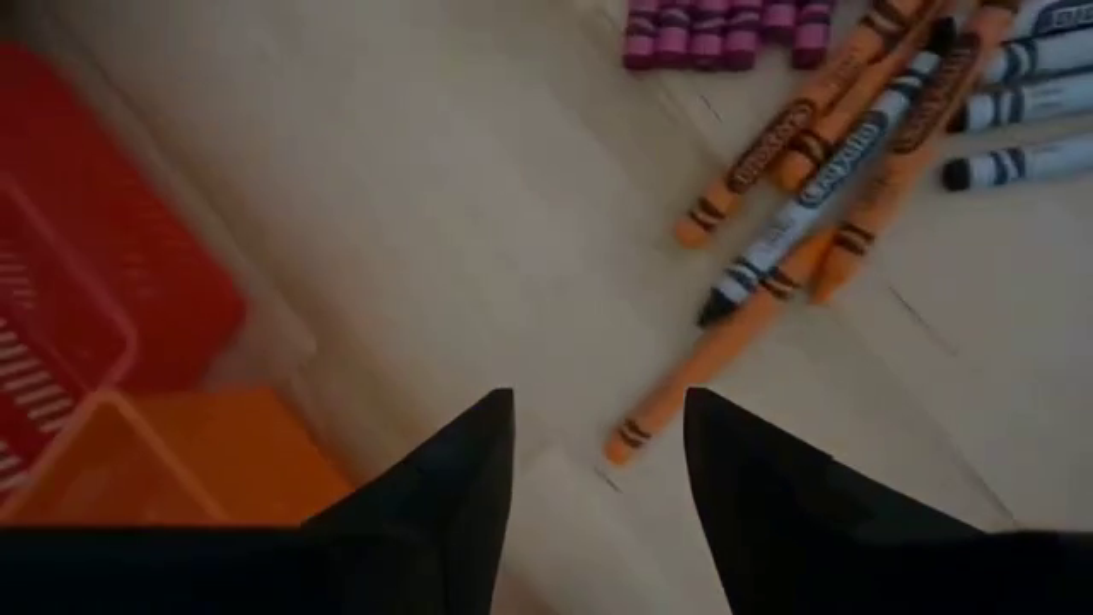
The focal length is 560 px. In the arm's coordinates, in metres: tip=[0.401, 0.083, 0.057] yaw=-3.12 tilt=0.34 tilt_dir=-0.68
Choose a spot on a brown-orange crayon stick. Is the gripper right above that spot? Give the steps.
Brown-orange crayon stick: pixel (719, 347)
Spot straight below the gripper: (639, 341)
Offset right in the image ≈ 0.023 m
Offset up in the image ≈ 0.001 m
Image right, in the arm's axes = (cos(yaw), sin(yaw)) = (cos(-3.12), sin(-3.12)) = (-1.000, -0.022)
Image up, in the arm's axes = (-sin(yaw), cos(yaw)) = (0.022, -1.000)
Move = offset right × image right + offset up × image up = 0.023 × (-1.000, -0.022) + 0.001 × (0.022, -1.000) = (-0.023, -0.002) m
New position = tip + move = (0.401, 0.083) + (-0.023, -0.002) = (0.378, 0.081) m
Length of the move = √((-0.023)² + (-0.002)²) = 0.023 m
Lined up (within 0.02 m)? 0.023 ≥ 0.02, so no
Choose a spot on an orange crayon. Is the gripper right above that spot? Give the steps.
Orange crayon: pixel (885, 26)
Spot straight below the gripper: (639, 341)
Offset right in the image ≈ 0.059 m
Offset up in the image ≈ 0.083 m
Image right, in the arm's axes = (cos(yaw), sin(yaw)) = (cos(-3.12), sin(-3.12)) = (-1.000, -0.022)
Image up, in the arm's axes = (-sin(yaw), cos(yaw)) = (0.022, -1.000)
Move = offset right × image right + offset up × image up = 0.059 × (-1.000, -0.022) + 0.083 × (0.022, -1.000) = (-0.057, -0.084) m
New position = tip + move = (0.401, 0.083) + (-0.057, -0.084) = (0.344, -0.001) m
Length of the move = √((-0.057)² + (-0.084)²) = 0.102 m
Lined up (within 0.02 m)? 0.102 ≥ 0.02, so no
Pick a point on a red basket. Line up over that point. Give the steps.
Red basket: pixel (123, 308)
Spot straight below the gripper: (639, 341)
Offset right in the image ≈ -0.136 m
Offset up in the image ≈ 0.013 m
Image right, in the arm's axes = (cos(yaw), sin(yaw)) = (cos(-3.12), sin(-3.12)) = (-1.000, -0.022)
Image up, in the arm's axes = (-sin(yaw), cos(yaw)) = (0.022, -1.000)
Move = offset right × image right + offset up × image up = -0.136 × (-1.000, -0.022) + 0.013 × (0.022, -1.000) = (0.136, -0.010) m
New position = tip + move = (0.401, 0.083) + (0.136, -0.010) = (0.537, 0.073) m
Length of the move = √(0.136² + (-0.010)²) = 0.136 m
Lined up before moving (within 0.02 m)? 0.136 ≥ 0.02, so no
